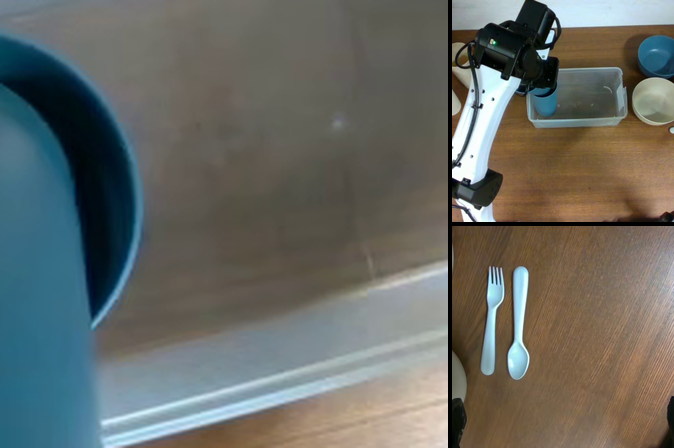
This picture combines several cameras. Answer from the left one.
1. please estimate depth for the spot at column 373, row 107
Maybe 41.5cm.
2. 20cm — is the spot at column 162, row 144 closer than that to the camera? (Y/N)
N.
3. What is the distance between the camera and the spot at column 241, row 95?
Maybe 40.1cm.
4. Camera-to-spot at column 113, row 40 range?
38.8cm from the camera.
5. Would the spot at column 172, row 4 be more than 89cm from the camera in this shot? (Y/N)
N.
